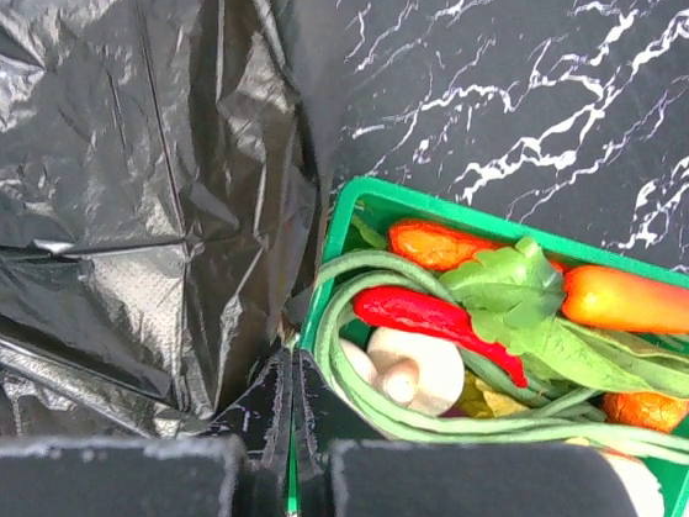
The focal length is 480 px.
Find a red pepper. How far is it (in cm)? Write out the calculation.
Position in the image: (395, 307)
Edges: (359, 293), (519, 359)
Size in pixels = sqrt((519 - 359)^2 + (359 - 293)^2) = 173 px
Actual size: about 13.2 cm
Distance from the camera = focal length * actual size / size in pixels = 480 * 13.2 / 173 = 36.6 cm
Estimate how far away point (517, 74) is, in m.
0.398
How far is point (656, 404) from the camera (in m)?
0.384
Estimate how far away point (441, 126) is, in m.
0.394
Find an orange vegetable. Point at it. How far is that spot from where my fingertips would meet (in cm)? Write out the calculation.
Where the fingertips would meet: pixel (293, 360), depth: about 14.9 cm
Orange vegetable: pixel (605, 297), depth: about 35.3 cm
Ahead = object depth - fingertip depth = 35.3 - 14.9 = 20.4 cm
Right of the fingertips: about 22.8 cm
Down from the fingertips: about -1.9 cm
Straight-line distance = sqrt(ahead^2 + right^2 + down^2) = sqrt(20.4^2 + 22.8^2 + (-1.9)^2) = 30.7 cm
